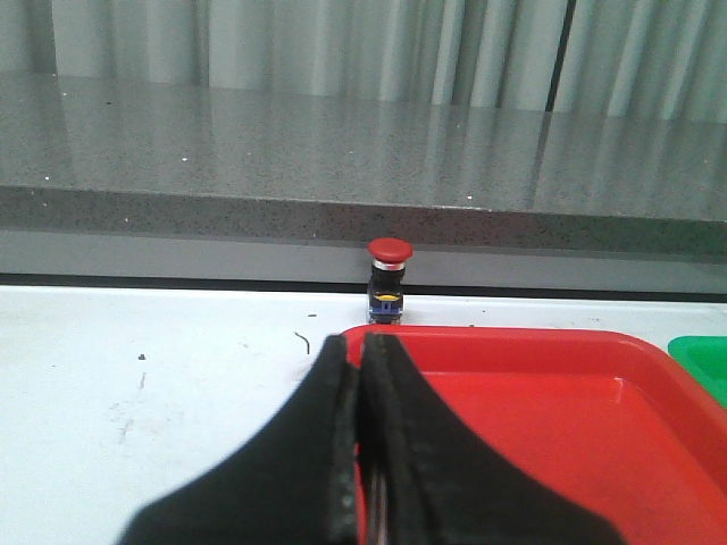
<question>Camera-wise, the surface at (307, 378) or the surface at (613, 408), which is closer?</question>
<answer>The surface at (307, 378) and the surface at (613, 408) differ in depth, and the closer of them is the surface at (307, 378).</answer>
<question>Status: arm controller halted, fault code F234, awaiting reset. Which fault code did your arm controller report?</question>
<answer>Fault code F234</answer>
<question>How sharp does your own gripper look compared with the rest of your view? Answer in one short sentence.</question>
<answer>The gripper looks blurry, while the things beyond it are sharper.</answer>
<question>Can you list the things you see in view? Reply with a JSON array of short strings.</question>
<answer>["dark gripper", "red bin", "green object at the right edge", "small dark object with a red round top", "white table surface", "speckled grey slab", "pale vertical panels"]</answer>
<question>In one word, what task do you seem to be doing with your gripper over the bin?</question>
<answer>Sorting</answer>
